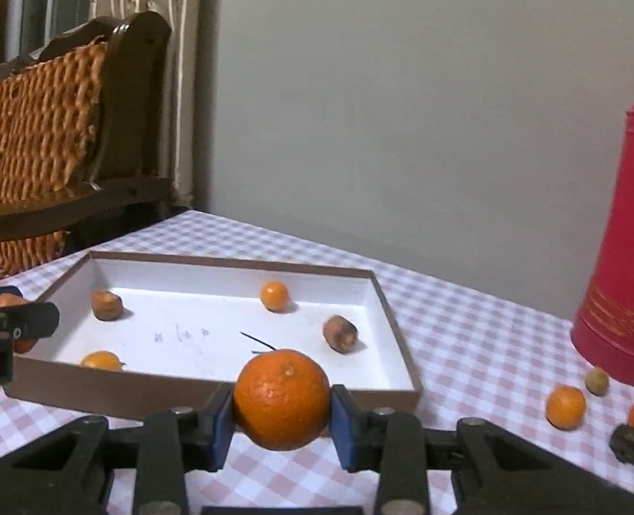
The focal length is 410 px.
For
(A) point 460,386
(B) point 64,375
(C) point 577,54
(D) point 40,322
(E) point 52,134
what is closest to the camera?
(D) point 40,322

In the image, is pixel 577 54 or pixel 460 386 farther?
pixel 577 54

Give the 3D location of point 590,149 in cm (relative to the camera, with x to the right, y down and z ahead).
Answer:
(36.8, -15.2, 45.4)

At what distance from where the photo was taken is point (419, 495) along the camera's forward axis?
0.059 metres

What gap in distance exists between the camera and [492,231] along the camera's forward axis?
0.557m

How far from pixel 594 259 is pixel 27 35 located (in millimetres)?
2234

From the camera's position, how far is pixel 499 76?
0.494m

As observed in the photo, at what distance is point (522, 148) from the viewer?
505 mm

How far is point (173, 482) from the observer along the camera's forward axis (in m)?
0.060

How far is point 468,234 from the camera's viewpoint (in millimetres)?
577

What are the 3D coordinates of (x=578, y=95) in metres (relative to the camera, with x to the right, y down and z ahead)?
(0.353, -0.224, 0.443)

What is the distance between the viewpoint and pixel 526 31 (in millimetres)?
454

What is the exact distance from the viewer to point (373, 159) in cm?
62.5

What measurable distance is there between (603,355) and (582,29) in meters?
0.420

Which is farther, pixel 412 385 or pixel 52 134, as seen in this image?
pixel 52 134

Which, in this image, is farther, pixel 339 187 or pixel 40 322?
pixel 339 187

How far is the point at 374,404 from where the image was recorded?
26.5 centimetres

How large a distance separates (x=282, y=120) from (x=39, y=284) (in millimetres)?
467

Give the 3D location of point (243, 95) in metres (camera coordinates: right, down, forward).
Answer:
(-0.130, -0.301, 0.712)

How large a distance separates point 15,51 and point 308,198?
1803 millimetres

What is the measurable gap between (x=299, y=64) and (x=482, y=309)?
0.477 metres

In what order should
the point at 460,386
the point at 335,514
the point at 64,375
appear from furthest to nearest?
the point at 460,386 > the point at 64,375 > the point at 335,514

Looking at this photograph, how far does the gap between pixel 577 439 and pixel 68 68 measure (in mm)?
1001
